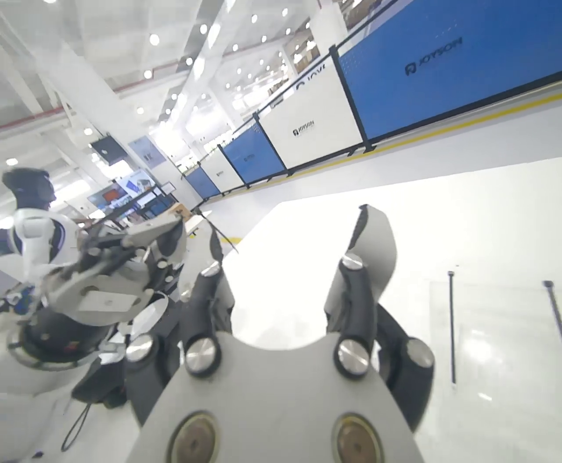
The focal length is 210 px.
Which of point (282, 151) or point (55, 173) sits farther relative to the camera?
point (55, 173)

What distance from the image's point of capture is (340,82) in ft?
6.698

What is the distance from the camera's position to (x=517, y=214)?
25.7 cm

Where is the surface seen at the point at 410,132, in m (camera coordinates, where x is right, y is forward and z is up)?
(1.302, 2.042, 0.929)

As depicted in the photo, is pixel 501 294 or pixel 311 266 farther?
pixel 311 266

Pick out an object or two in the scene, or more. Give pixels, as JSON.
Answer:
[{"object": "zip tie", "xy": [221, 236]}]

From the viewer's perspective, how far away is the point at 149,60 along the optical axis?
18.180ft

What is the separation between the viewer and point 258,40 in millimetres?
6076

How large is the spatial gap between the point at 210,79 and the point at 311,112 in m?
5.470

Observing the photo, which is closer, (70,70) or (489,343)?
(489,343)

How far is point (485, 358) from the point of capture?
17.5 cm

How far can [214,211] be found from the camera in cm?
365.4

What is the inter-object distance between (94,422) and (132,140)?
463.6 centimetres

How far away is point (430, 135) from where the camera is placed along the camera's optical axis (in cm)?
177.9

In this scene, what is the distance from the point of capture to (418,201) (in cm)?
37.5

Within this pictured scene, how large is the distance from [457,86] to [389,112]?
0.522 m

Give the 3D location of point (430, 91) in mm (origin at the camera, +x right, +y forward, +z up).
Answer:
(1288, 1748, 1153)

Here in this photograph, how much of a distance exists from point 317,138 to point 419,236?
254.0 cm
